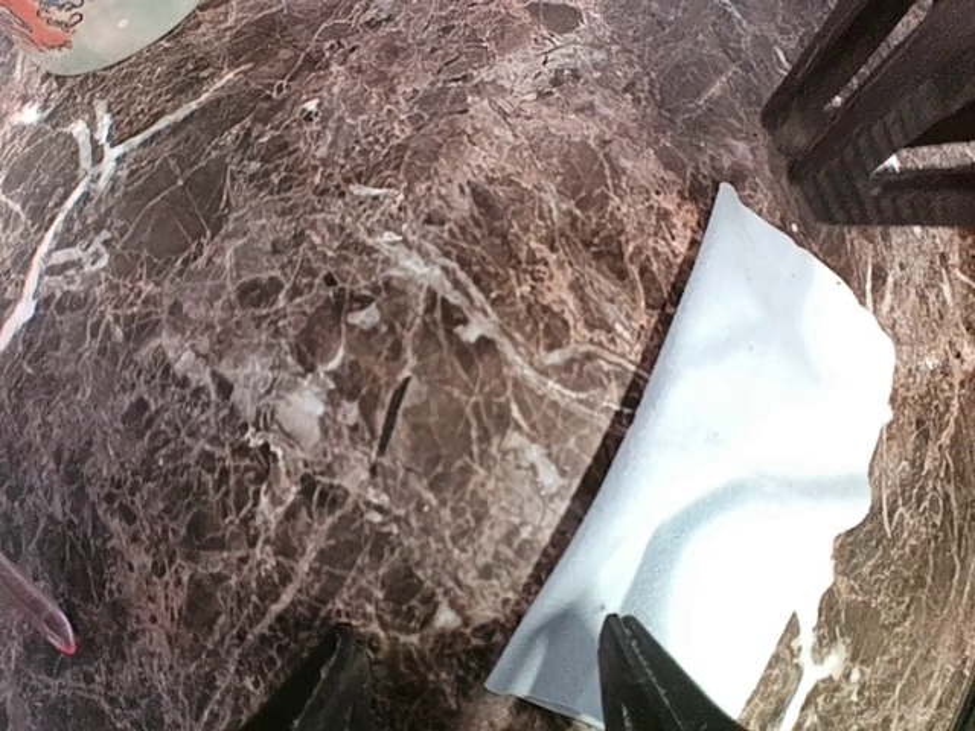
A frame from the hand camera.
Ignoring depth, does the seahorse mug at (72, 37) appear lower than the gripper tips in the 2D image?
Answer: No.
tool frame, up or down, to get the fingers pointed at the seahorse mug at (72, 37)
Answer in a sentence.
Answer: It's up in the gripper's frame.
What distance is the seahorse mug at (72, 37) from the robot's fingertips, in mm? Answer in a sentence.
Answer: The gap is 188 millimetres.
